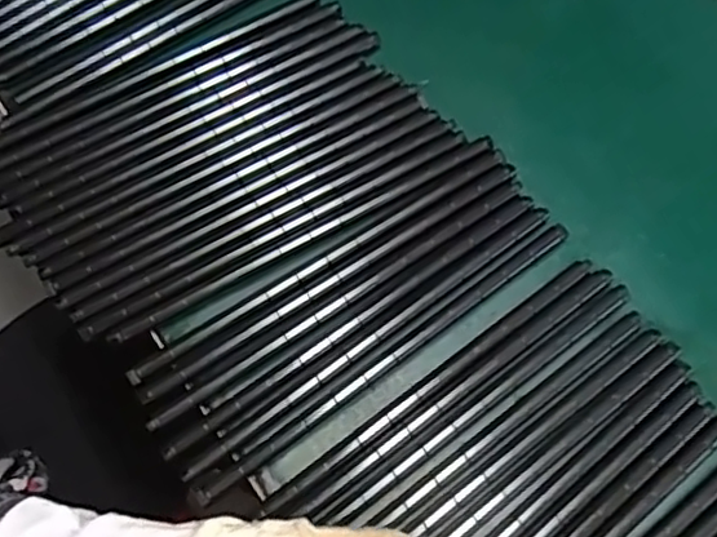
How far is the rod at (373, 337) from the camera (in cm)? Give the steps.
Edges: (184, 485), (523, 197)
True size: about 16.7 cm
Size in the image = sqrt((523 - 184)^2 + (485 - 197)^2) = 445 px
Focal length: about 790 px
Depth = focal length * true size / size in the image = 790 * 16.7 / 445 = 29.6 cm
